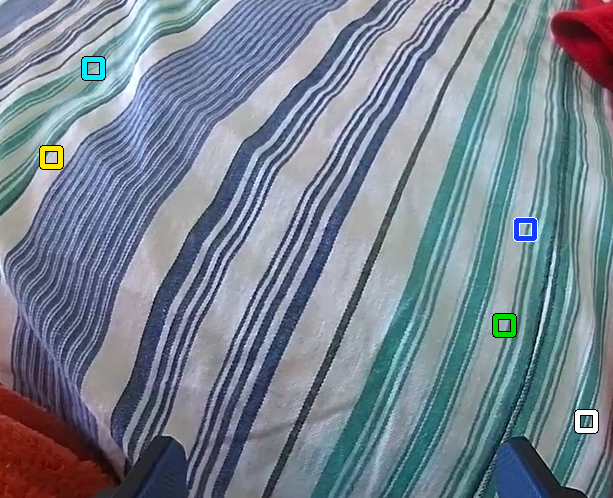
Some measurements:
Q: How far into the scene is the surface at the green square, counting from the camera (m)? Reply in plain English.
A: It's roughly 0.135 metres from the lens.
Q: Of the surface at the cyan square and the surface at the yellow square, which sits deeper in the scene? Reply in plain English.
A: The surface at the cyan square, by depth.
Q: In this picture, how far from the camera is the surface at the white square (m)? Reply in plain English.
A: The depth is 0.119 metres.
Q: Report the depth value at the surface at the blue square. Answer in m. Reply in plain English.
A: It's roughly 0.157 metres from the lens.
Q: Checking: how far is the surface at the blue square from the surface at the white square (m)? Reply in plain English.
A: I'd say 0.073 metres.
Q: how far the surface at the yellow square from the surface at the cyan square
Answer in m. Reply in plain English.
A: Looks like 0.066 metres.
